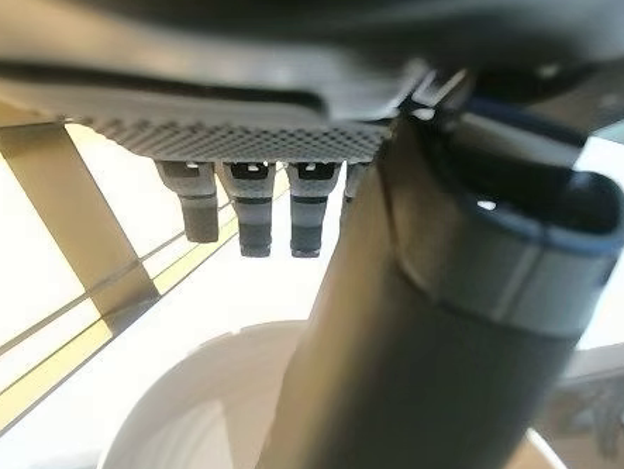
What distance is the spot at pixel (x=519, y=221) from the camera at, in meters? Roughly is fine. Leave out the unit.
0.05
i need the depth for the spot at pixel (x=534, y=276)
Give it in meters. Roughly is fine. Leave out the unit.
0.05
Looking at this photo, would you say the spot at pixel (x=506, y=464) is nearer to the camera than the spot at pixel (x=190, y=151)? (Y/N)
Y
How far away from the viewer does the spot at pixel (x=258, y=244) sit, in meters? Roughly is fine. Leave out the unit.
0.16
